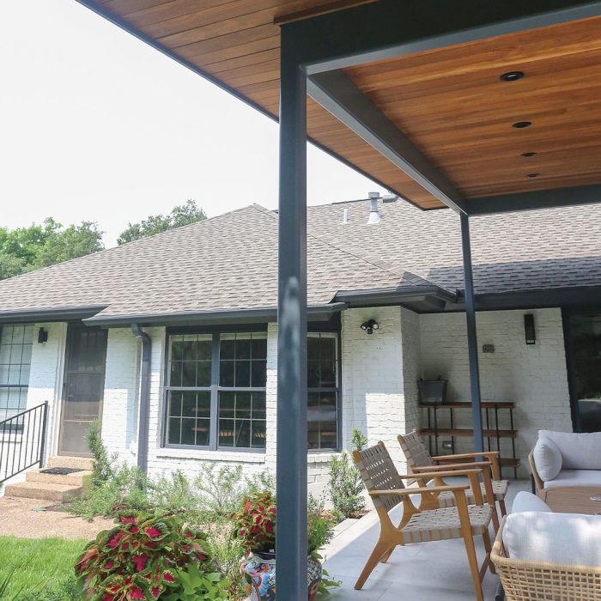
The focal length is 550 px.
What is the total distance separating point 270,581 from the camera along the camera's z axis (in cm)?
314

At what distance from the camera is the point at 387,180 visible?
18.8ft

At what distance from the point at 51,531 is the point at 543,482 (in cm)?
547

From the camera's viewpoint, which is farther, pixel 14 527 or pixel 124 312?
pixel 124 312

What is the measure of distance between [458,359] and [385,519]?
505 centimetres

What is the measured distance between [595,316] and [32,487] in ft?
28.0

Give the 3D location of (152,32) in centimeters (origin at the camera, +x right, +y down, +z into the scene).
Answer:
(-81, -146, 300)

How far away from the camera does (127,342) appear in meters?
9.02

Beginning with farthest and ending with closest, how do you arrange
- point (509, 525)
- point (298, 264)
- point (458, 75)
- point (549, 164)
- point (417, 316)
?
point (417, 316), point (549, 164), point (458, 75), point (298, 264), point (509, 525)

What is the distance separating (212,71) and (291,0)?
89 centimetres

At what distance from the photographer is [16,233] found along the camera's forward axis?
40062 millimetres

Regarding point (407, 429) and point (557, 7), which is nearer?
point (557, 7)

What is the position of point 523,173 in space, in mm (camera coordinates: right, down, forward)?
(2252, -1289, 5570)

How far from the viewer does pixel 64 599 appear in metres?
2.66

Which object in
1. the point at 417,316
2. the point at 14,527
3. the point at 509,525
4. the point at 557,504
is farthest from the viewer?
the point at 417,316

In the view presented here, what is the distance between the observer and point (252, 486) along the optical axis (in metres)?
6.79

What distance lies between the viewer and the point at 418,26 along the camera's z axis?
263 centimetres

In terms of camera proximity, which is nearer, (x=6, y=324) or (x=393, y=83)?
(x=393, y=83)

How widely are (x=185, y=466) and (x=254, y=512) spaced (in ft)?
16.0

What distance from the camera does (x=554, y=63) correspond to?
11.2 feet

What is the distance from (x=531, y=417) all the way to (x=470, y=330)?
215 cm

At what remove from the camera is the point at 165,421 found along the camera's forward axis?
8.47 m

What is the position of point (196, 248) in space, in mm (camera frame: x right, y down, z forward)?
(-2072, -1032, 10945)
